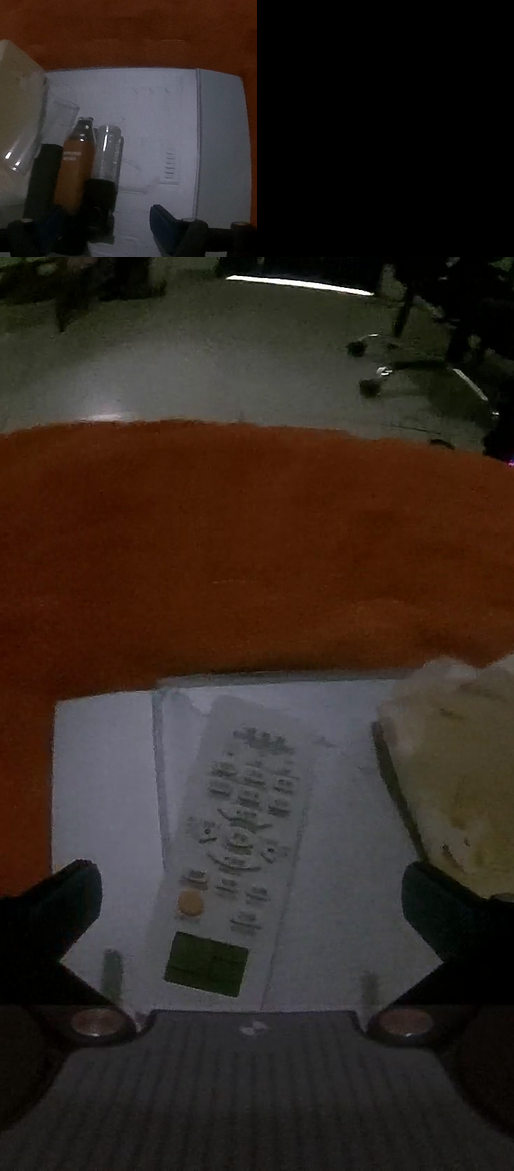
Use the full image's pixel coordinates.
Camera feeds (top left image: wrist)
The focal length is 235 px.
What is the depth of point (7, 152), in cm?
18.8
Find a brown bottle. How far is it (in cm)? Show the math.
Location: (77, 166)
Endpoints: (61, 162), (91, 168)
Apparent size = sqrt((91 - 61)**2 + (168 - 162)**2) = 31 px
Real size ~ 2.4 cm
Distance from the camera = focal length * real size / apparent size = 235 * 2.4 / 31 = 18.2 cm
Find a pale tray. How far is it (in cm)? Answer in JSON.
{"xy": [217, 138], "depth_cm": 17.9}
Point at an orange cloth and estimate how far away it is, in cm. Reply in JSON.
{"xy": [171, 22], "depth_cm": 22.9}
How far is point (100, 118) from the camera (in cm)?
21.3
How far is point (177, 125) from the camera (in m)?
0.192
